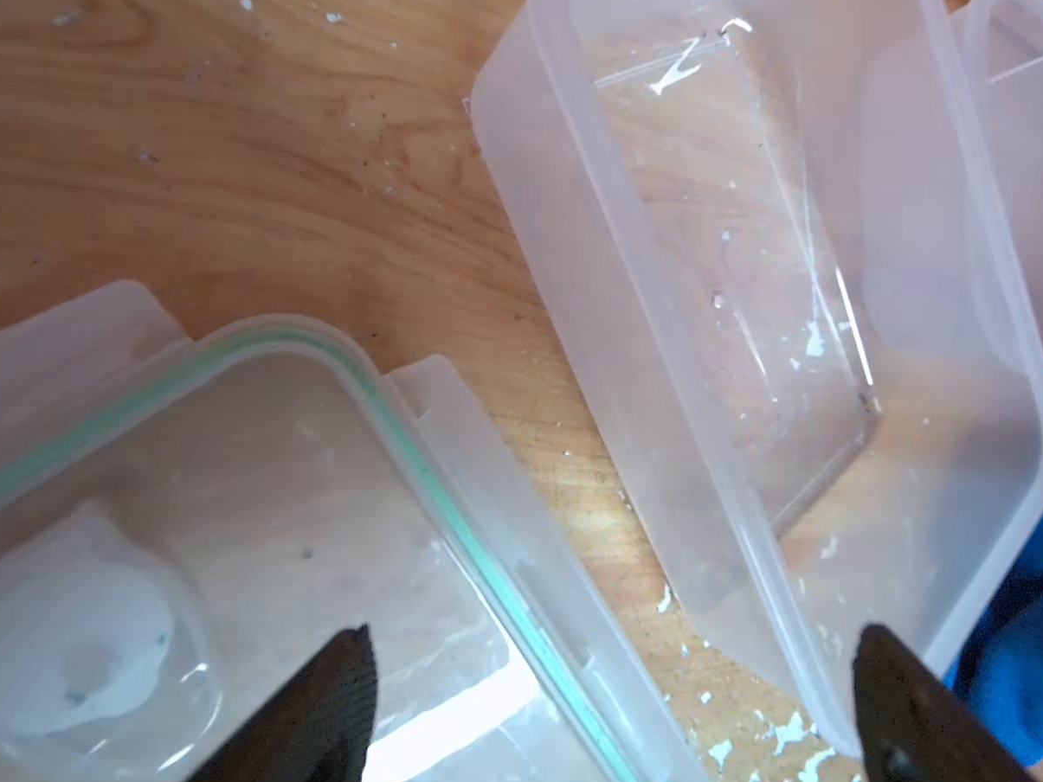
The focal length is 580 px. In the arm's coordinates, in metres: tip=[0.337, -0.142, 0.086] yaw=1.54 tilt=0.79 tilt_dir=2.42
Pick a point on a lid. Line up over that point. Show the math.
Lid: at (144, 511)
Going straight down, the gripper lands at: (467, 560)
Offset right in the picture ≈ -0.068 m
Offset up in the picture ≈ 0.018 m
Picture right, in the arm's axes = (cos(yaw), sin(yaw)) = (cos(1.54), sin(1.54)) = (0.031, 1.000)
Picture up, in the arm's axes = (-sin(yaw), cos(yaw)) = (-1.000, 0.031)
Move = offset right * picture right + offset up * picture up = -0.068 * (0.031, 1.000) + 0.018 * (-1.000, 0.031) = (-0.020, -0.067) m
Target = tip + move = (0.337, -0.142) + (-0.020, -0.067) = (0.317, -0.209) m
Distance to move = sqrt((-0.020)^2 + (-0.067)^2) = 0.070 m
Lined up already (within 0.02 m)? 0.070 >= 0.02, so no
